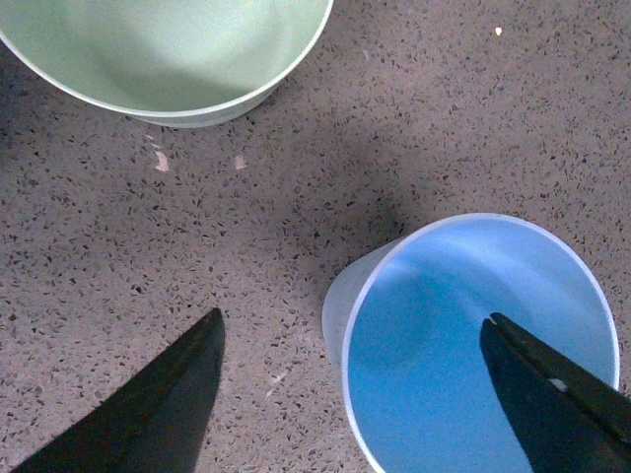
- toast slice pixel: toast slice not found
- mint-green bowl pixel: [168, 48]
